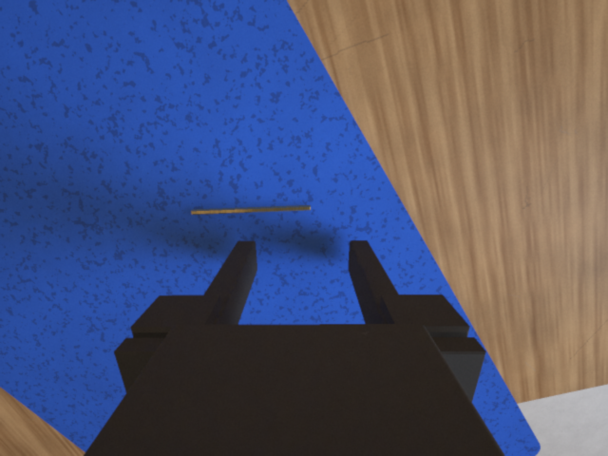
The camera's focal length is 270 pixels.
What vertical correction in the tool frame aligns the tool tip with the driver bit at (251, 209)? up: 2.5 centimetres
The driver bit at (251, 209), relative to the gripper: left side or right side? left
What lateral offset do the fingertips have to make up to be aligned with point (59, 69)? left: 12.0 centimetres
